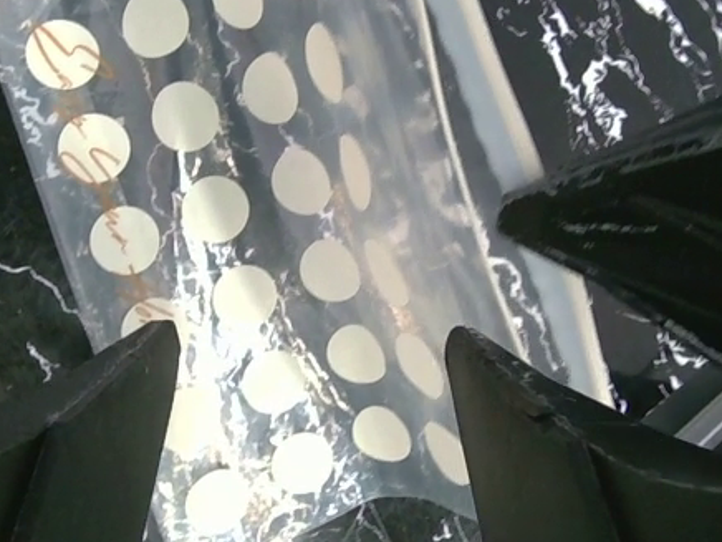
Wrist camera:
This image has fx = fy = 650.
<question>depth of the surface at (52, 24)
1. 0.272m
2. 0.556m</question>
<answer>1</answer>
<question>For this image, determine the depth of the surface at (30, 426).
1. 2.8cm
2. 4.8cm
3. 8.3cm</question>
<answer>3</answer>
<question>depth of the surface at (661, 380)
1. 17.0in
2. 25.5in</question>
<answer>1</answer>
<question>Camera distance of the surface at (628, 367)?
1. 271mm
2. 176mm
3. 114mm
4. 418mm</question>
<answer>4</answer>
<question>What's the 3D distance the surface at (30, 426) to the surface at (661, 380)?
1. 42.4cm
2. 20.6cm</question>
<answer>1</answer>
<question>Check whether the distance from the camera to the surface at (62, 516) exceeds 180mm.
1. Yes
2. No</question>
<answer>2</answer>
